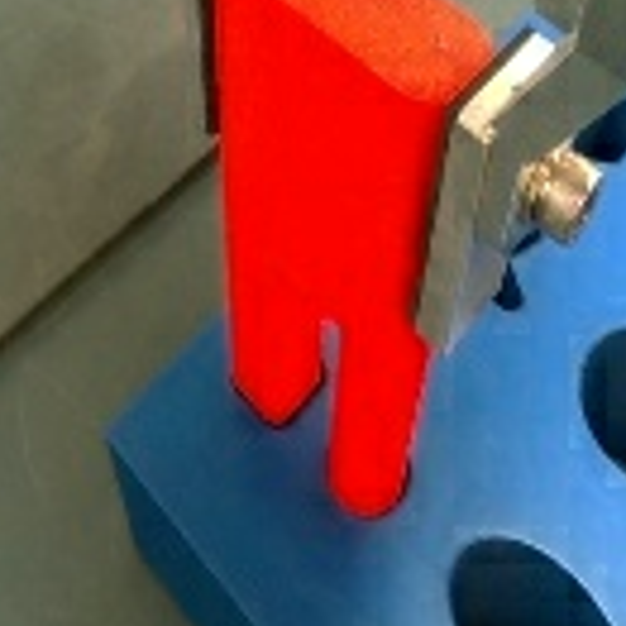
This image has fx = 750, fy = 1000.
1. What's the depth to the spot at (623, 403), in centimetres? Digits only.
23.9
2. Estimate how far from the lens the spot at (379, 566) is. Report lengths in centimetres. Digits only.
18.4
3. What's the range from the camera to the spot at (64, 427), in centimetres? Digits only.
26.3
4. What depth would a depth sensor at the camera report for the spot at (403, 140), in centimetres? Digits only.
11.8
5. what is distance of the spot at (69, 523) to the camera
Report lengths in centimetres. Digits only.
24.4
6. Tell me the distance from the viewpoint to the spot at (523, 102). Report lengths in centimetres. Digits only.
10.7
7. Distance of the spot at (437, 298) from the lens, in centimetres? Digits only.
13.1
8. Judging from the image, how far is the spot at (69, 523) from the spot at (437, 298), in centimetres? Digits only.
16.2
